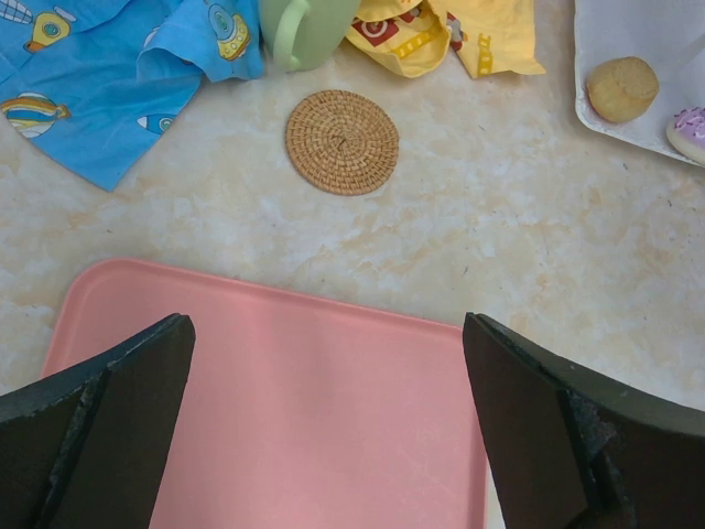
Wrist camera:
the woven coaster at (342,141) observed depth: 0.40 m.
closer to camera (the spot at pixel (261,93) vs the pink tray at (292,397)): The pink tray at (292,397).
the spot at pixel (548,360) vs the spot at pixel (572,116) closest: The spot at pixel (548,360).
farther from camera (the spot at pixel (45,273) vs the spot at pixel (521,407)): The spot at pixel (45,273).
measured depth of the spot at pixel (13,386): 0.29 m.
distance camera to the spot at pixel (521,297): 0.41 m.
